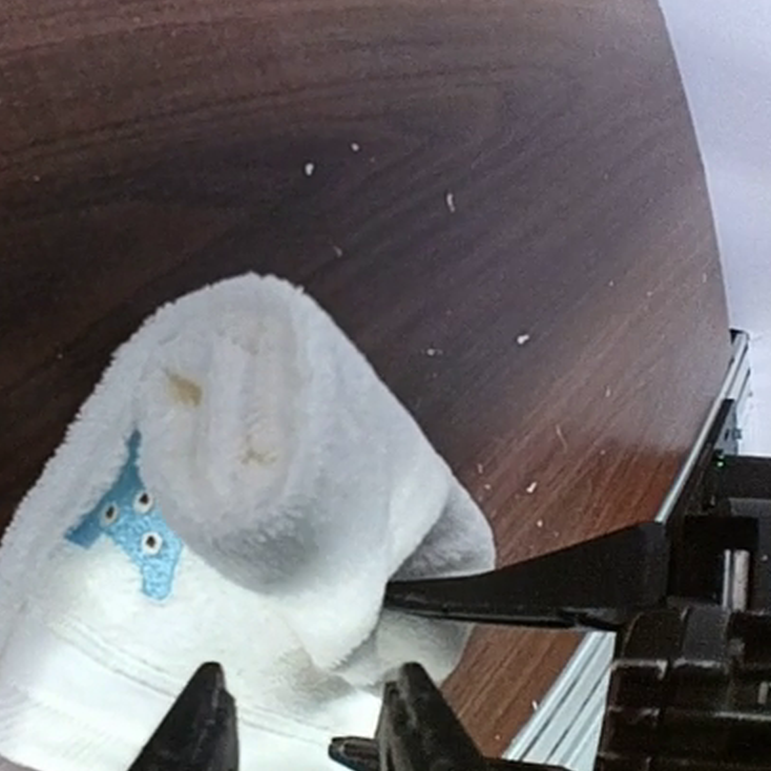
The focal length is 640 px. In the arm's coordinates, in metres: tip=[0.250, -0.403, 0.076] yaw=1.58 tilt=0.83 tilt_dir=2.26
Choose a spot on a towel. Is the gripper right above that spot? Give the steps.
Towel: pixel (90, 605)
Spot straight below the gripper: (150, 603)
Gap right in the picture ~ -0.014 m
Gap up in the picture ~ 0.001 m
Picture right, in the arm's axes = (cos(yaw), sin(yaw)) = (cos(1.58), sin(1.58)) = (-0.009, 1.000)
Picture up, in the arm's axes = (-sin(yaw), cos(yaw)) = (-1.000, -0.009)
Move = gap right * picture right + gap up * picture up = -0.014 * (-0.009, 1.000) + 0.001 * (-1.000, -0.009) = (-0.001, -0.014) m
Target = tip + move = (0.250, -0.403) + (-0.001, -0.014) = (0.249, -0.417) m
Length of the move = sqrt((-0.001)**2 + (-0.014)**2) = 0.014 m
Lined up (within 0.02 m)? 0.014 < 0.02, so yes
